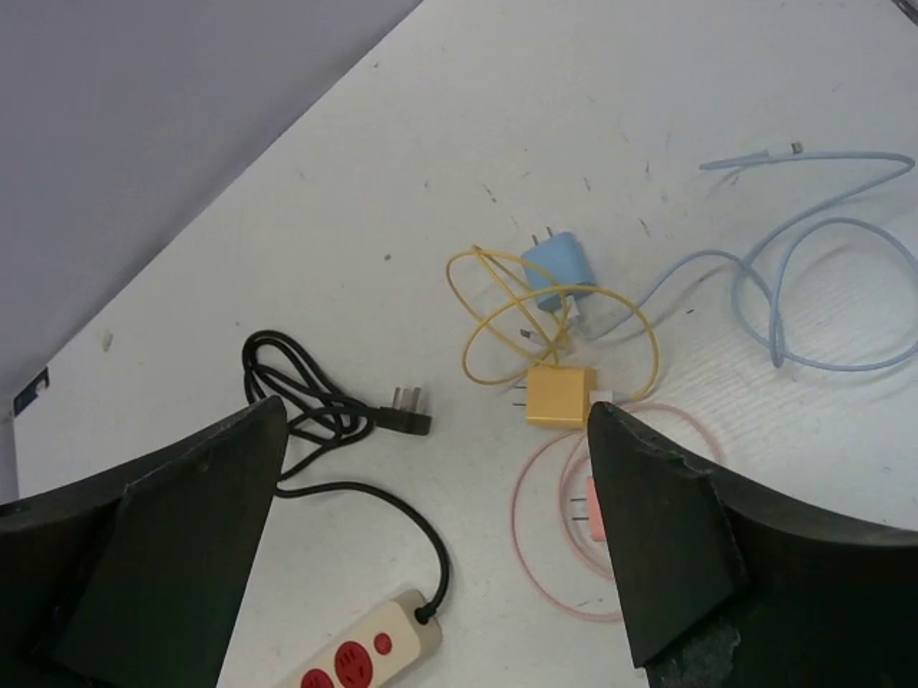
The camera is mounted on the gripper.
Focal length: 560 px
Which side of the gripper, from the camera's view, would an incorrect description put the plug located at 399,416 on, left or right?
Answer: right
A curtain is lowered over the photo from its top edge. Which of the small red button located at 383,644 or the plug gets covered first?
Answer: the plug
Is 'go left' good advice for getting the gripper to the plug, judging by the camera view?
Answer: yes
